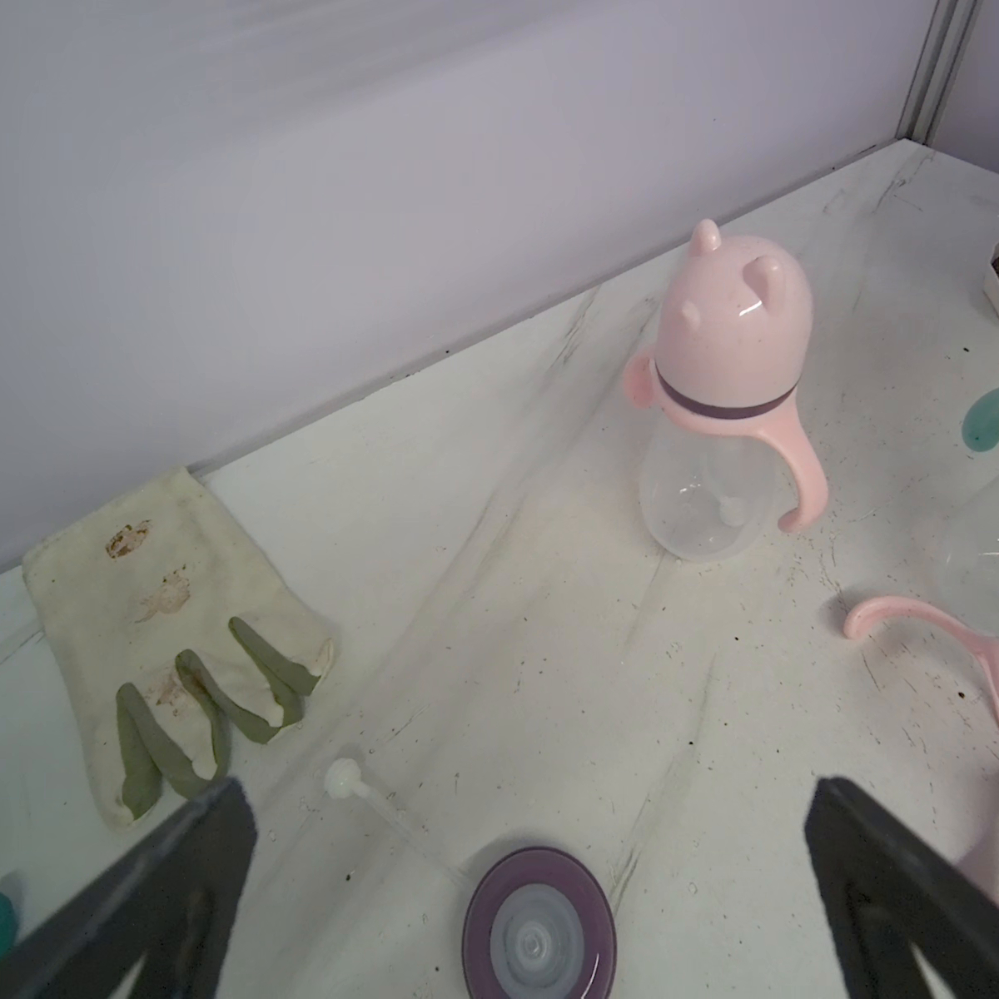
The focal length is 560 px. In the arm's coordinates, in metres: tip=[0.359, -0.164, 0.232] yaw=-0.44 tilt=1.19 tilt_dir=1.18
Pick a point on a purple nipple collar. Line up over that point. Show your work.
Purple nipple collar: at (540, 926)
Going straight down, the gripper lands at: (600, 936)
Offset right in the picture ≈ -0.025 m
Offset up in the picture ≈ 0.003 m
Picture right, in the arm's axes = (cos(yaw), sin(yaw)) = (cos(-0.44), sin(-0.44)) = (0.905, -0.426)
Picture up, in the arm's axes = (-sin(yaw), cos(yaw)) = (0.426, 0.905)
Move = offset right * picture right + offset up * picture up = -0.025 * (0.905, -0.426) + 0.003 * (0.426, 0.905) = (-0.021, 0.013) m
Target = tip + move = (0.359, -0.164) + (-0.021, 0.013) = (0.338, -0.151) m
Length of the move = sqrt((-0.021)^2 + 0.013^2) = 0.025 m
Lined up before moving (within 0.02 m)? 0.025 >= 0.02, so no
